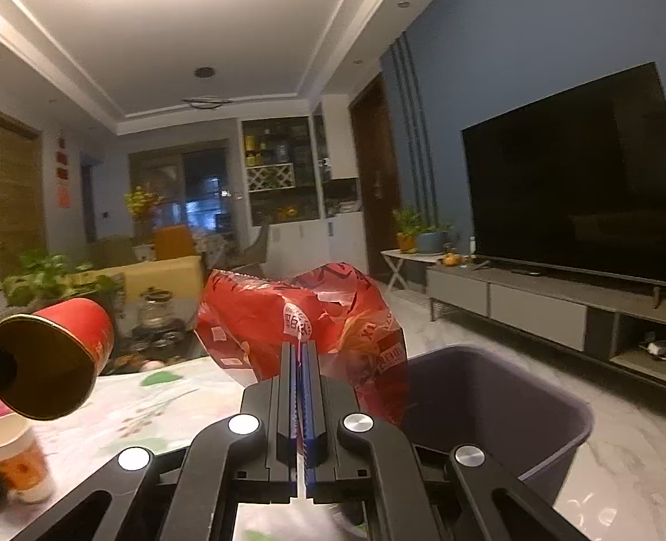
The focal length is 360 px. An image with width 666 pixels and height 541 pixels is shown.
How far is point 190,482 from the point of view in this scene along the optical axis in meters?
0.06

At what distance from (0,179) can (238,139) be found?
3291mm

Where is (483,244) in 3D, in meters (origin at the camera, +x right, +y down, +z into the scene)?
(0.941, -0.160, 2.103)

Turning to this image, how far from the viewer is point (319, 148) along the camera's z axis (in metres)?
4.85

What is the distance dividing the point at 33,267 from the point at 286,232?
4.48 m

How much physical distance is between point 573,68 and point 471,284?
1.30 metres

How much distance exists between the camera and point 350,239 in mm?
4658

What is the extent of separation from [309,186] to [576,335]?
169.16 inches

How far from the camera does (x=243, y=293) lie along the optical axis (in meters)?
0.16

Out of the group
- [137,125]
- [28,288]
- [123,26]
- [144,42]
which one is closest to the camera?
[28,288]

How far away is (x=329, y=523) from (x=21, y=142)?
3.84 meters

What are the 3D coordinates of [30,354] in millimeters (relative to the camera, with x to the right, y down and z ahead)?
(-174, 50, 149)

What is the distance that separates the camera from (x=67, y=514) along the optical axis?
0.138 ft

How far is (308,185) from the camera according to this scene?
499.8 centimetres

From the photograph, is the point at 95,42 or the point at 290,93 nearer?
the point at 95,42

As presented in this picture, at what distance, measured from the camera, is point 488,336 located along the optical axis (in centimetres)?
193.9

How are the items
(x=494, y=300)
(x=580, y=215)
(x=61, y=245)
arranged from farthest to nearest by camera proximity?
(x=61, y=245), (x=494, y=300), (x=580, y=215)

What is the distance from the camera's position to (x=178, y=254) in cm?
293.0

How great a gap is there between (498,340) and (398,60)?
101.23 inches

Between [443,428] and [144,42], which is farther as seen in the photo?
[144,42]

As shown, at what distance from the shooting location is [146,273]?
78.68 inches

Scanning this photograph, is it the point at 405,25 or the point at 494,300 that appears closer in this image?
the point at 494,300

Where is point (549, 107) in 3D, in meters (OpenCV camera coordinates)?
(1.054, -0.764, 1.357)
